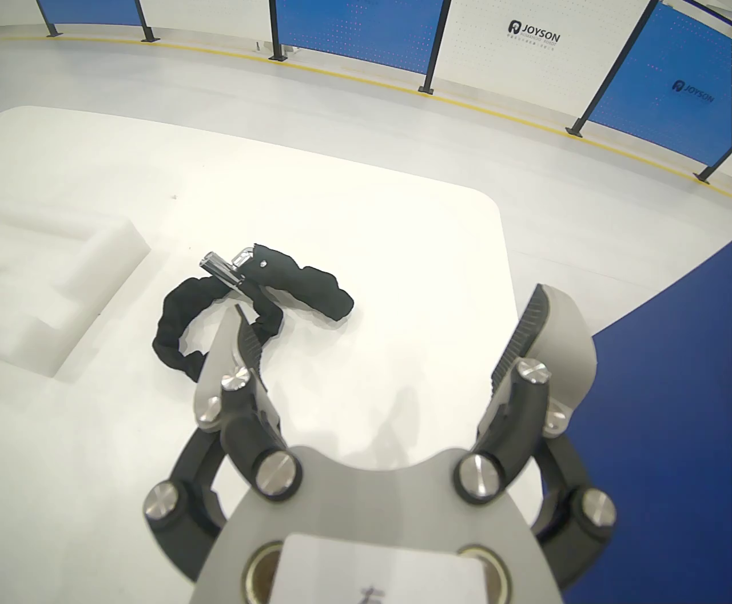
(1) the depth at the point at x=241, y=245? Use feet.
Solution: 1.1 ft
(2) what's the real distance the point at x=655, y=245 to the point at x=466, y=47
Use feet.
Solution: 7.3 ft
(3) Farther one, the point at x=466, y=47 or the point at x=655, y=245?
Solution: The point at x=466, y=47
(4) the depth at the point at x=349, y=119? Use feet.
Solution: 6.9 ft
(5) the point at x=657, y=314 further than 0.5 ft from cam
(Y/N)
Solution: Y
